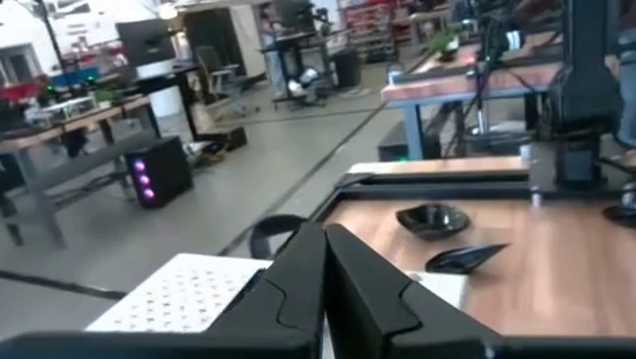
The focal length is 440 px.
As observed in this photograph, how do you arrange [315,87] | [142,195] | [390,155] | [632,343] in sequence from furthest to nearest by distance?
1. [315,87]
2. [142,195]
3. [390,155]
4. [632,343]

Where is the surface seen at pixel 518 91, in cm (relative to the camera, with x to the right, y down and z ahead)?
(74.7, -33.2, 167.5)

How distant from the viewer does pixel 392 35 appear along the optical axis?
19.929ft

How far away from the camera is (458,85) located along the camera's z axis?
176.3 cm

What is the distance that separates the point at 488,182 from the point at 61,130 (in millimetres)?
3339

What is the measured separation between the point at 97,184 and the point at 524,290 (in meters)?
4.29

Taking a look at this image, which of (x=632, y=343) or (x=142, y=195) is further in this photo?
(x=142, y=195)

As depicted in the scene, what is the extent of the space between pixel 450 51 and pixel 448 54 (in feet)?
0.25

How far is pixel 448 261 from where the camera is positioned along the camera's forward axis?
21.92 inches

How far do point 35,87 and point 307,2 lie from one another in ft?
11.90

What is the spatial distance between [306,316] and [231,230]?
3084 millimetres

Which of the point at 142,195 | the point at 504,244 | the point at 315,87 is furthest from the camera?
the point at 315,87

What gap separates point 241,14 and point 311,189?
139.71 inches

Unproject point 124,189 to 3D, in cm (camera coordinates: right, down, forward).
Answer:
(-197.6, 10.2, 432.5)

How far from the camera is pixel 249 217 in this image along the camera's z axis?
10.525 feet

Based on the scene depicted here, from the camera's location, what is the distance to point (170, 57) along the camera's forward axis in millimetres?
4670

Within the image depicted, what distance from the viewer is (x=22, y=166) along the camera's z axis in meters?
3.12

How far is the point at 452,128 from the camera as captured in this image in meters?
2.93

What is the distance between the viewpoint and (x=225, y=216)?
329.1 cm

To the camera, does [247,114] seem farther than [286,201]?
Yes

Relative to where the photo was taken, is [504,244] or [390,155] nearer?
[504,244]

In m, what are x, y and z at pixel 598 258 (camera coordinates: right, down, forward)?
(0.325, 0.091, 0.527)

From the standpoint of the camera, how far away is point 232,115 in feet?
20.89
